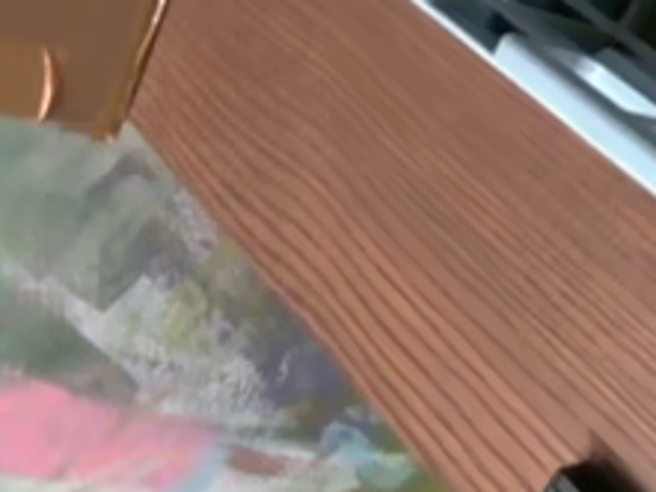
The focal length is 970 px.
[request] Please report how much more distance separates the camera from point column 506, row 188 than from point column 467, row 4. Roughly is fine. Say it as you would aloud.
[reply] ten centimetres
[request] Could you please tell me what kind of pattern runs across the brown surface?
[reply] Wavy wood grain lines
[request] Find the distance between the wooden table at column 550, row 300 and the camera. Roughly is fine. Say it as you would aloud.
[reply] thirty-six centimetres
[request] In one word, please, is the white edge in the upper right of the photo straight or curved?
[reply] Straight
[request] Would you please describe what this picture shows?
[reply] A close, slightly blurry view shows a brown surface beside a multicoloured, painterly-looking area, with a shiny copper-brown object in one corner and a white-edged item with dark parts in another.
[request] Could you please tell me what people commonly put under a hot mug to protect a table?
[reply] A coaster
